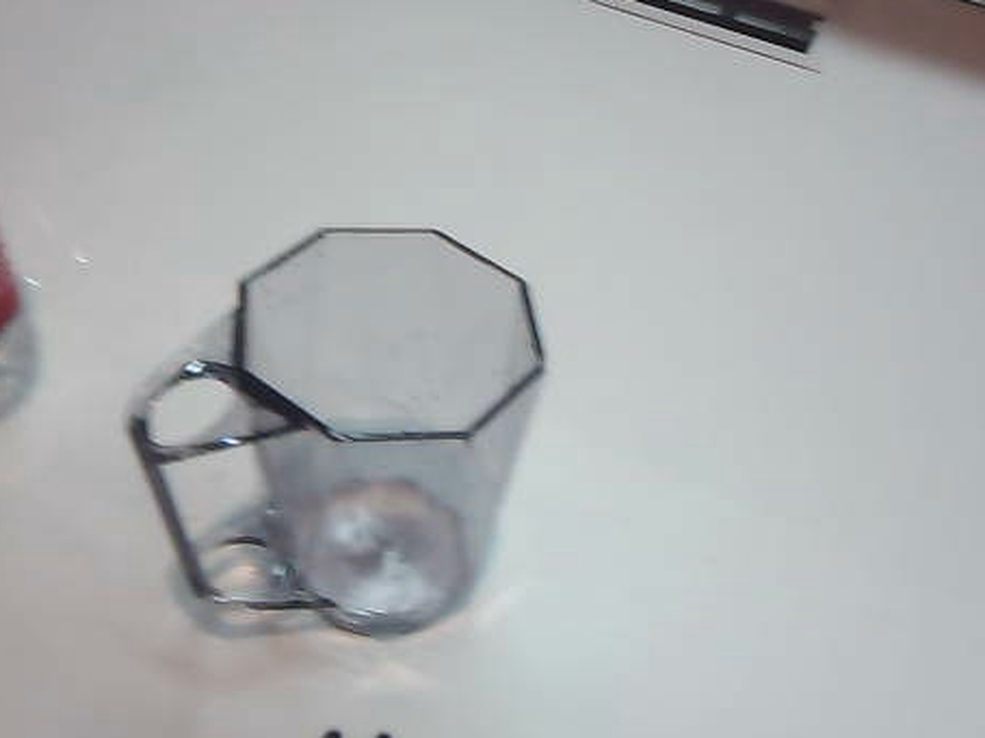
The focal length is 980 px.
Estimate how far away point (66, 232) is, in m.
0.421
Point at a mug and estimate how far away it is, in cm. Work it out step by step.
Position in the image: (379, 358)
Endpoints: (270, 609), (387, 231)
Size in pixels = √((387 − 270)² + (609 − 231)²) = 396 px
True size ≈ 12.3 cm
Distance = focal length × true size / size in pixels = 980 × 12.3 / 396 = 30.4 cm
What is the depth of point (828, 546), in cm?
34.4
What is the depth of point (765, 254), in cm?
45.6
